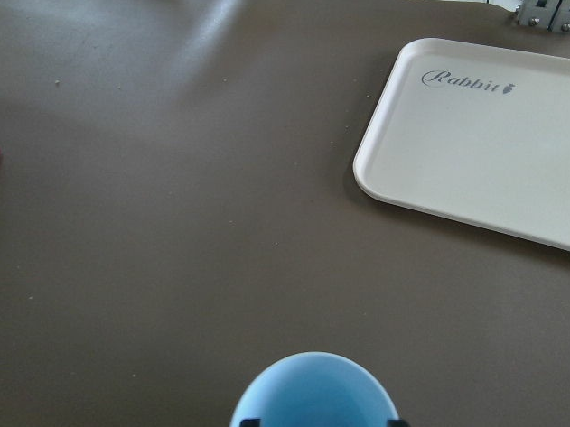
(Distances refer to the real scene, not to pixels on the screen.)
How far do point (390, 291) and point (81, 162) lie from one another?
0.313 m

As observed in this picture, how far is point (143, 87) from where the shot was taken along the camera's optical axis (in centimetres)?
46.5

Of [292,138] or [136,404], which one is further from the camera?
[292,138]

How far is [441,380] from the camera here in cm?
26.9

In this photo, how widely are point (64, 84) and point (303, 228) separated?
34.3 cm

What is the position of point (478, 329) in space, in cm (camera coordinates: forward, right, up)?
(28.4, 13.2, -8.0)

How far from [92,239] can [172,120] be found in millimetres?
147

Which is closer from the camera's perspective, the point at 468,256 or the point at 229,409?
the point at 229,409

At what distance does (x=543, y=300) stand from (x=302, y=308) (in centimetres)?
16.9

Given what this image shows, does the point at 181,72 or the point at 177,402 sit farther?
the point at 181,72

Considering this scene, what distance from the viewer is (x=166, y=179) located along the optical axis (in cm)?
38.6

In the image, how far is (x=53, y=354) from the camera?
30.2 centimetres

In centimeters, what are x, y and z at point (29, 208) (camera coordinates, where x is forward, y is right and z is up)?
(38.2, -23.3, 0.5)

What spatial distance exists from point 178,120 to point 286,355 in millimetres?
264

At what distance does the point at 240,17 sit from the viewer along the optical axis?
20.68 inches

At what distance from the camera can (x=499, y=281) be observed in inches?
11.89

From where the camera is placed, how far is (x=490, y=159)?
36.3cm

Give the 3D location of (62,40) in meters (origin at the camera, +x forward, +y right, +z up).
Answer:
(0.534, -0.284, 0.222)

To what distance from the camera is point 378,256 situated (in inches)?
12.68

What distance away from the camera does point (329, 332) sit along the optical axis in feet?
0.960

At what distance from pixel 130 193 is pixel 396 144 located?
0.246m

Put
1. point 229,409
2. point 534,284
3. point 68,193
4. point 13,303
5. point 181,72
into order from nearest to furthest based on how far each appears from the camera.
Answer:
point 229,409 → point 534,284 → point 13,303 → point 68,193 → point 181,72

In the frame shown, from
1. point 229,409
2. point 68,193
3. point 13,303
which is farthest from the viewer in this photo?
point 68,193
